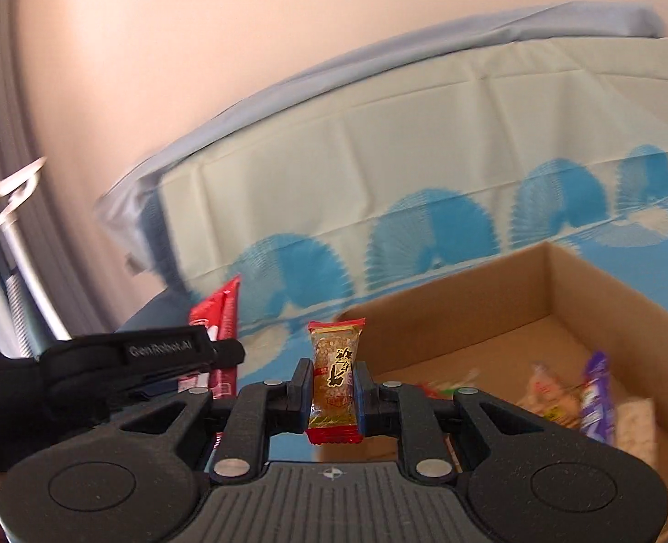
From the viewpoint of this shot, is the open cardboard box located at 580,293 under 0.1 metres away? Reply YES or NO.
NO
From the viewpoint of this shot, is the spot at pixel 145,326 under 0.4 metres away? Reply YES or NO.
NO
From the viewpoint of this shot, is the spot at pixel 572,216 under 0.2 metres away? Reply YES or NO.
NO
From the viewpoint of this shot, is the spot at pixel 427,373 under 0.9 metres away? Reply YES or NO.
YES
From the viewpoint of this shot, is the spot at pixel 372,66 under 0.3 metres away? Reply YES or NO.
NO
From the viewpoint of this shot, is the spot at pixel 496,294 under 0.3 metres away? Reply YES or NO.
NO
